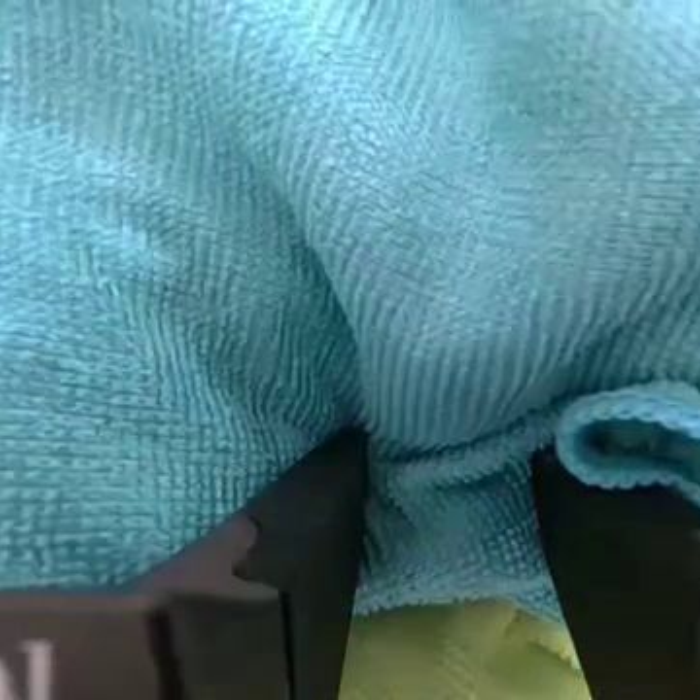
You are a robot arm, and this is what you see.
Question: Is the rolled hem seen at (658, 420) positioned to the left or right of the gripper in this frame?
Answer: Right.

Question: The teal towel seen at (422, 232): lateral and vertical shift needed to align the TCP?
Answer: 0.8 cm to the left and 4.1 cm up.

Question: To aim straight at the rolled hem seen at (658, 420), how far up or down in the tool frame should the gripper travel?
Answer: Offset is 2.1 cm up.

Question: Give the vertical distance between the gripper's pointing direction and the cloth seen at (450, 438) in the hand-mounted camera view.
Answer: Around 1.1 cm up, I think.

